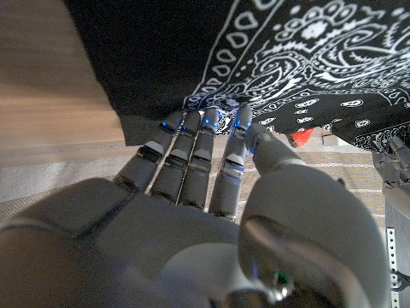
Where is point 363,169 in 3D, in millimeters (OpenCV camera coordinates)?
(777, 72, 886)

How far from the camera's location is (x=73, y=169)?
603 millimetres

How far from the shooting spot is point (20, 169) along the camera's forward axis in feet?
1.873

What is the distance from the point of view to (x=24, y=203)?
57.0 centimetres

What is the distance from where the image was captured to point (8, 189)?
0.563 metres

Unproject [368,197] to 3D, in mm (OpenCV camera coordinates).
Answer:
(805, 197, 884)

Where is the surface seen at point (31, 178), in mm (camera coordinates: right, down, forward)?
(-500, 69, 577)

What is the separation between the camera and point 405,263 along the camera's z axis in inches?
45.78

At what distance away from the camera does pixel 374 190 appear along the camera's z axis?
890mm

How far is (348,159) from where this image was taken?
87.4 cm

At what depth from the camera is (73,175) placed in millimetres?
601

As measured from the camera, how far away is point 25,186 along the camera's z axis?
1.877ft
